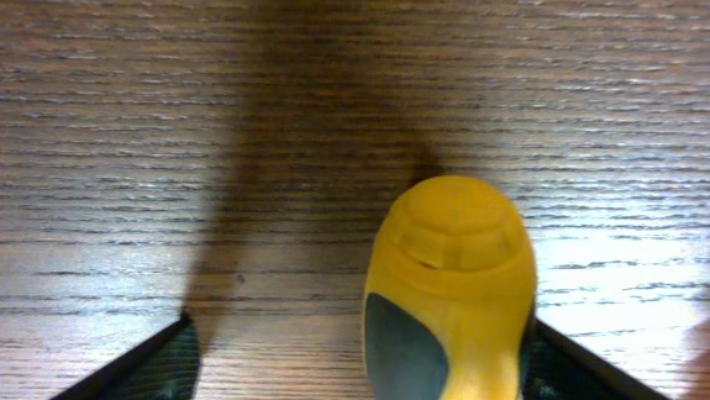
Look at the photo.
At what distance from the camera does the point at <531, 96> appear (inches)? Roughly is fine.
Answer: Around 3in.
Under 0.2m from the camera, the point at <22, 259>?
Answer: yep
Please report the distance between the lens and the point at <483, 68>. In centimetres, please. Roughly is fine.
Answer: Somewhere near 7cm.
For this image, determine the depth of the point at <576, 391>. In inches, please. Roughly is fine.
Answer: Estimated at 3in.
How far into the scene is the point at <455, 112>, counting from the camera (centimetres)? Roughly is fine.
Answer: Roughly 7cm from the viewpoint.
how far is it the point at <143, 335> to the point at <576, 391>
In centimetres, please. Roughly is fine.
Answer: It's about 9cm.
